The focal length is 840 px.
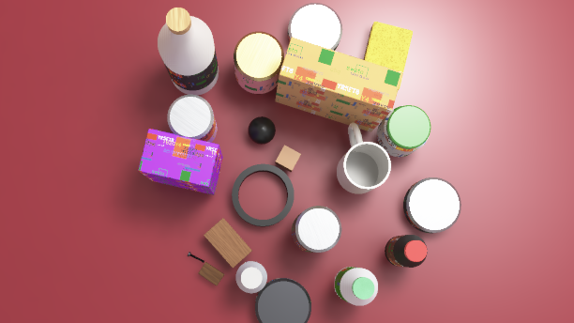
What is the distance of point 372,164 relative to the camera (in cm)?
132.0

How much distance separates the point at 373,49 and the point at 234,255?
38.5 centimetres

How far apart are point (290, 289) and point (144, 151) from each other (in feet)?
1.01

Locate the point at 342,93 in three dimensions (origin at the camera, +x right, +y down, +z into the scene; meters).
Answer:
(0.075, -0.091, 1.127)

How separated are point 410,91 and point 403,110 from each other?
0.367 ft

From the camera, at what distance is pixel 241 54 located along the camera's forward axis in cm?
122.2

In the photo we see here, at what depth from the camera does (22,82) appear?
131.5 cm

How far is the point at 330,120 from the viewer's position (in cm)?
132.9

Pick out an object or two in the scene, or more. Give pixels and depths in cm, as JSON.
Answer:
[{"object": "block", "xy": [211, 273], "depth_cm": 128.3}, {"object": "can", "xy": [316, 25], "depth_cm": 130.8}]

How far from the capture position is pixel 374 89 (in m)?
1.13

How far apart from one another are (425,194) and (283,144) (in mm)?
233

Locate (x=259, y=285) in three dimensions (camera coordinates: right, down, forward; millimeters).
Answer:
(-39, 177, 1202)

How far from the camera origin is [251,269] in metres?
1.18

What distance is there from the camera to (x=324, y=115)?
4.322 feet

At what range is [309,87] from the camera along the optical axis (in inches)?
45.15
